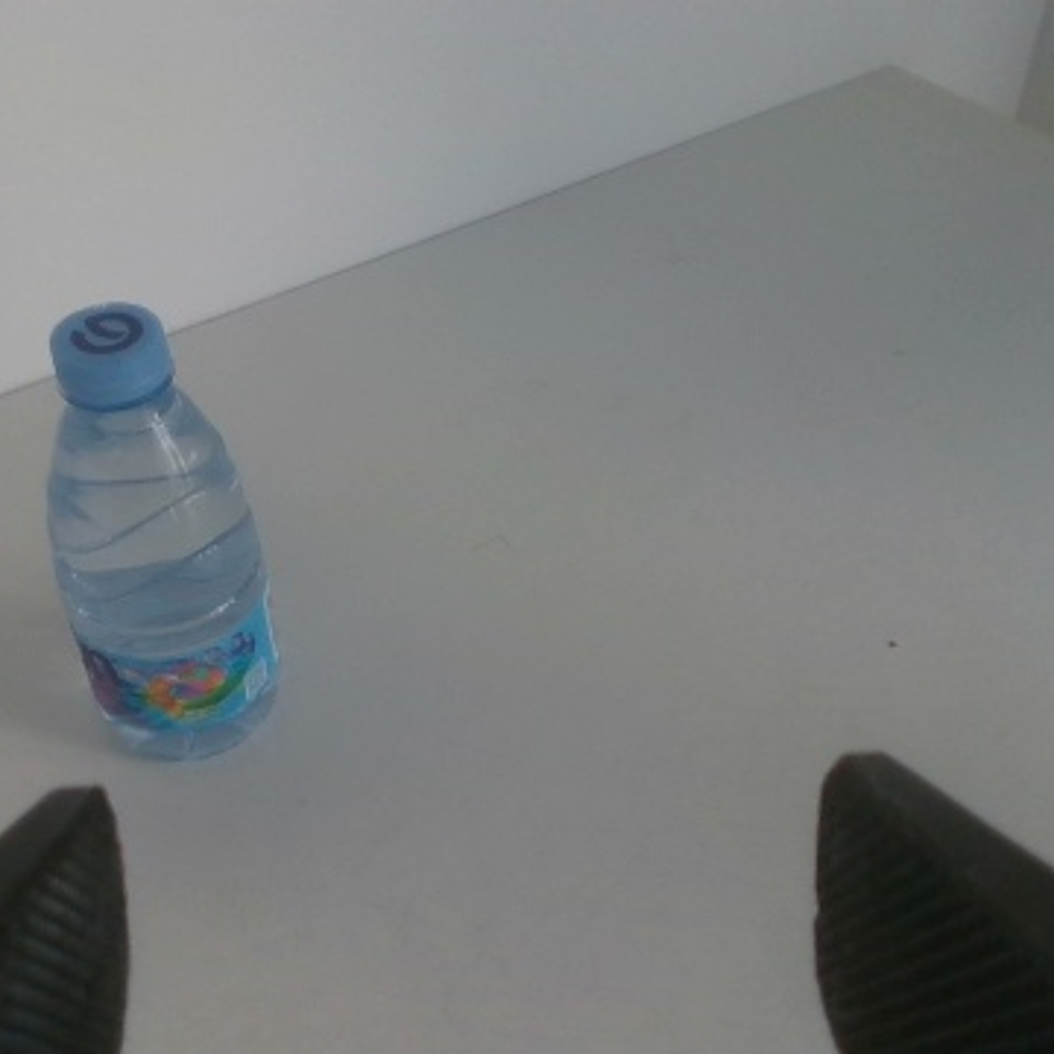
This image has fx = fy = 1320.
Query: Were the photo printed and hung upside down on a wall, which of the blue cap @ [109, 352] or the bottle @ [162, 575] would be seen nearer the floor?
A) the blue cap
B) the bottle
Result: A) the blue cap
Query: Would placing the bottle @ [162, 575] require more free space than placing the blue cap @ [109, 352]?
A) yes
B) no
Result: A) yes
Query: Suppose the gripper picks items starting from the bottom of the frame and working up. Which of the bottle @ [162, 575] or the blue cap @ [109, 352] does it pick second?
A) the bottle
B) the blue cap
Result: B) the blue cap
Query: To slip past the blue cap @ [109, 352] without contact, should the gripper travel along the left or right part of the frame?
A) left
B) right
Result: B) right
